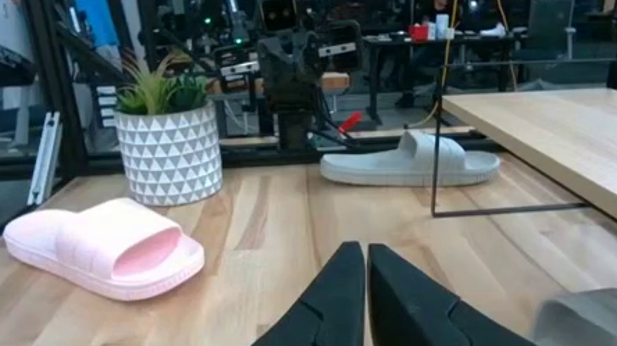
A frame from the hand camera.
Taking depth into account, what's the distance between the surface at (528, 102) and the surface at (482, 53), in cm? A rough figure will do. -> Going straight from the surface at (528, 102) to the surface at (482, 53) covers 438 centimeters.
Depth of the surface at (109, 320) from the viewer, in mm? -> The surface at (109, 320) has a depth from the camera of 392 millimeters.
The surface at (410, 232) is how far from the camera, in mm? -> The surface at (410, 232) has a depth from the camera of 517 millimeters.
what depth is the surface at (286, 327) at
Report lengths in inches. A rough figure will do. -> In this image, the depth of the surface at (286, 327) is roughly 3 inches.
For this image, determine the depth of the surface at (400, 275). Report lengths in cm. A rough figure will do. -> The surface at (400, 275) lies at roughly 8 centimeters from the camera.
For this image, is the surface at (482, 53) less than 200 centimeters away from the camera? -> no
